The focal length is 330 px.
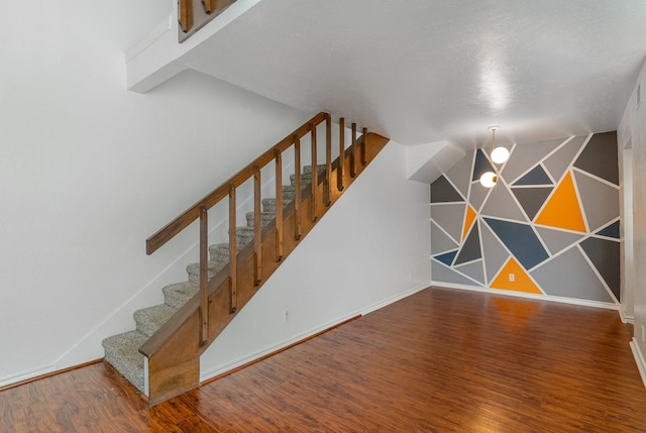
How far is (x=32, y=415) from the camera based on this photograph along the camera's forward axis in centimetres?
222

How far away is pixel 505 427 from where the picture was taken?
84.4 inches

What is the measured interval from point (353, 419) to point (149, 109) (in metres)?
3.36

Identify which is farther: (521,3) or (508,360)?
(508,360)

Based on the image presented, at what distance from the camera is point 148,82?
3.04 meters

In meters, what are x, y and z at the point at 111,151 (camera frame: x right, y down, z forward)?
(-2.01, -0.61, 3.11)

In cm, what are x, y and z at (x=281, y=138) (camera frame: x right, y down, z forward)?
(-59, -110, 464)

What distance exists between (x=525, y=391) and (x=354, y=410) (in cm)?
140

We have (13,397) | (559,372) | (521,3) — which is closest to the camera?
(521,3)

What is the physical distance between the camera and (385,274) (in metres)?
5.15

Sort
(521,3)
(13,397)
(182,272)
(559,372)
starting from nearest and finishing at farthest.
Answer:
(521,3)
(13,397)
(559,372)
(182,272)

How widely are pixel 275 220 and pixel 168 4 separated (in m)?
2.75

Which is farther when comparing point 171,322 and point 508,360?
point 508,360

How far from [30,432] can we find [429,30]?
3629mm

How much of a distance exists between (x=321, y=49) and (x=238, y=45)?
2.00ft

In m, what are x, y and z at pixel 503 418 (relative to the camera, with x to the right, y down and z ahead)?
(1.24, 1.38, 2.24)

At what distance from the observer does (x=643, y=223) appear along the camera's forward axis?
283 cm

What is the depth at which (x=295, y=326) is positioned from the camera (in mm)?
3611

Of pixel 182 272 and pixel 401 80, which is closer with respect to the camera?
pixel 401 80

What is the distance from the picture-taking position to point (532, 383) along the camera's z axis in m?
2.71

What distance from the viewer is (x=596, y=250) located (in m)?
4.95

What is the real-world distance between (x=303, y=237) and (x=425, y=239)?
3523 mm

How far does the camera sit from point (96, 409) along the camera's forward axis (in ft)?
7.56
